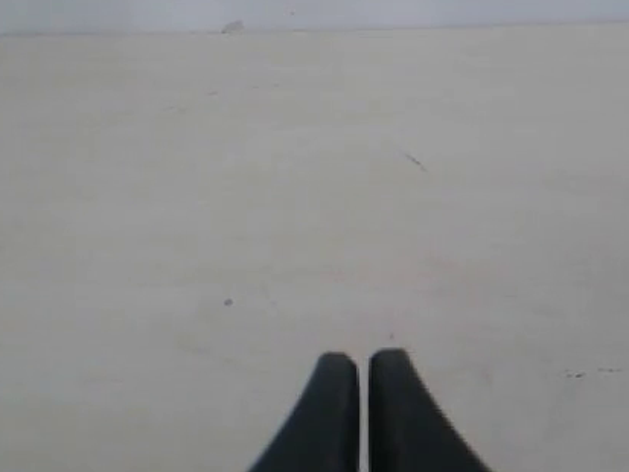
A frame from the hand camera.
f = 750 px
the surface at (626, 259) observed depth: 38.5 cm
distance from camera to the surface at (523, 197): 43.7 cm
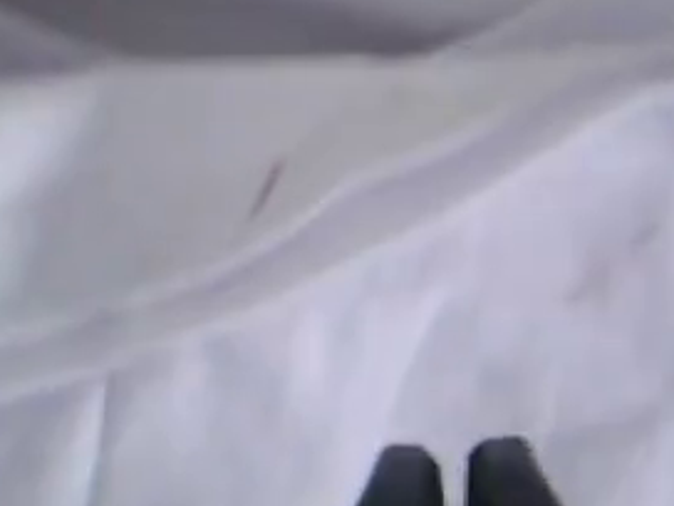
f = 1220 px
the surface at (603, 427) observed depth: 18.9 cm
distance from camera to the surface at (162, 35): 20.6 cm
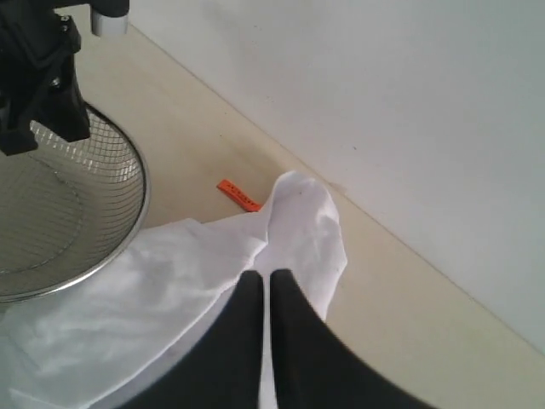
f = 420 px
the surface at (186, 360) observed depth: 7.3 cm
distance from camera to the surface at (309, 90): 46.0 cm
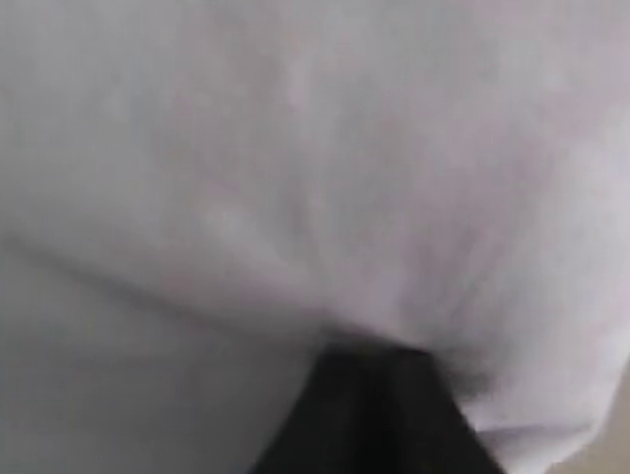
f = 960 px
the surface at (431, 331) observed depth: 13.7 cm
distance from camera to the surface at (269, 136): 13.1 cm
